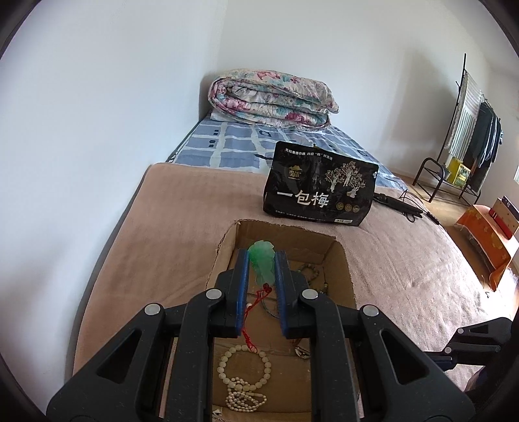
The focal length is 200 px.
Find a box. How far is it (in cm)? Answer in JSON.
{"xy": [319, 248], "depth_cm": 30.8}
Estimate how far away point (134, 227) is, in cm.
31.4
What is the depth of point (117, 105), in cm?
26.1
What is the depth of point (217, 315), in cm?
7.1
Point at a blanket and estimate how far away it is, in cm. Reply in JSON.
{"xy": [246, 95], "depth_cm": 94.7}
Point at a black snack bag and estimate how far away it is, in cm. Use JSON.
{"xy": [312, 183], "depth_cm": 38.8}
